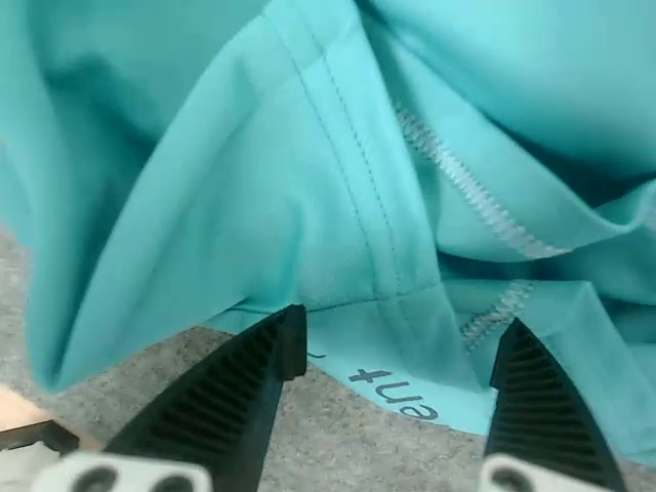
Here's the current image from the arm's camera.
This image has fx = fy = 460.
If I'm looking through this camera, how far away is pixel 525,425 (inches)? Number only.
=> 3.4
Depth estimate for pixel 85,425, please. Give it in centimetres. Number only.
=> 17.8
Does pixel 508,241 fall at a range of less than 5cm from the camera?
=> No.
